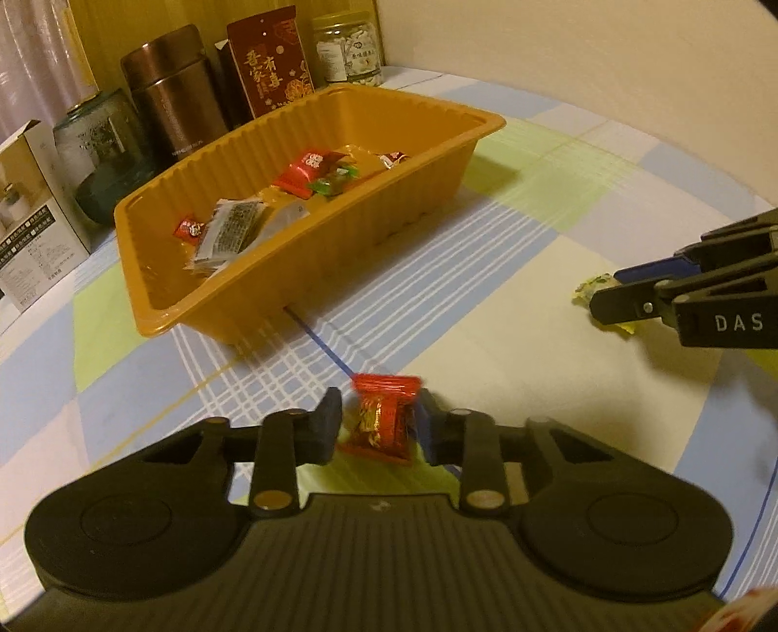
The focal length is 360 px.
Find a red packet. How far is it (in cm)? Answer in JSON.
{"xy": [379, 435], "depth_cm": 14.8}
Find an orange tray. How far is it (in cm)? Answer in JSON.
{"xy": [225, 306], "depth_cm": 17.8}
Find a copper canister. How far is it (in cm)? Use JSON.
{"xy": [168, 73], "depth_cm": 30.9}
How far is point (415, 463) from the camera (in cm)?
15.4
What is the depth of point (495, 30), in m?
0.405
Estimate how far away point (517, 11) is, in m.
0.354
